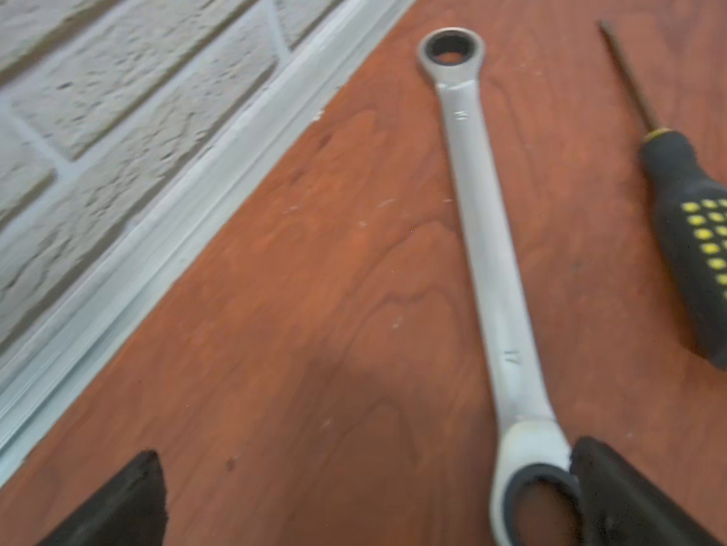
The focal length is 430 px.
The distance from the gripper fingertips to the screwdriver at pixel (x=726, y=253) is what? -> 0.123 m
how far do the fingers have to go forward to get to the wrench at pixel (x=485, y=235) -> 0.086 m
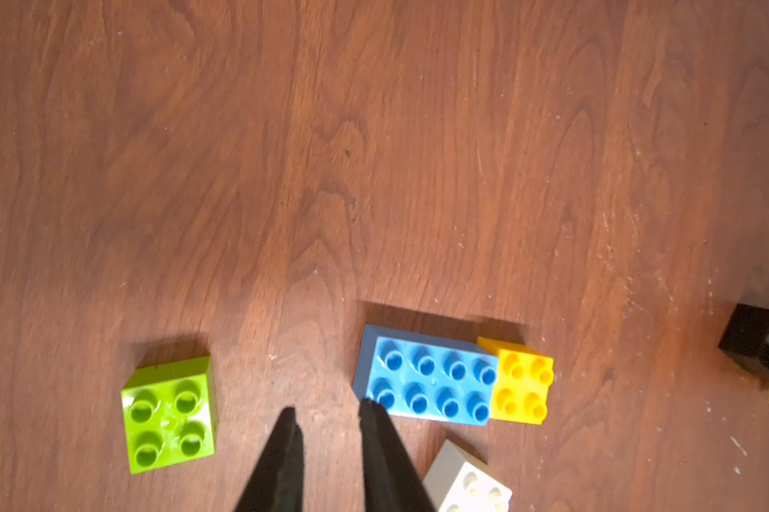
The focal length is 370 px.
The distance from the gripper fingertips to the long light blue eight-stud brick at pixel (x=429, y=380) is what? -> 0.085 m
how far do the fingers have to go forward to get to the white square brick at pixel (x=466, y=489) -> 0.033 m
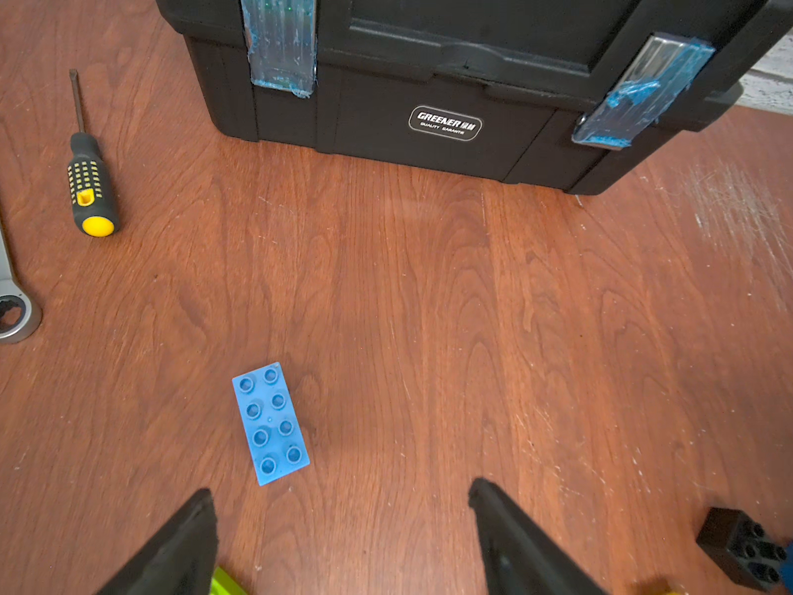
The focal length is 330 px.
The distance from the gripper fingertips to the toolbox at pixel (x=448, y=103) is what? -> 0.252 m
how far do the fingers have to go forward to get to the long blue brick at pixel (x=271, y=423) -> 0.089 m
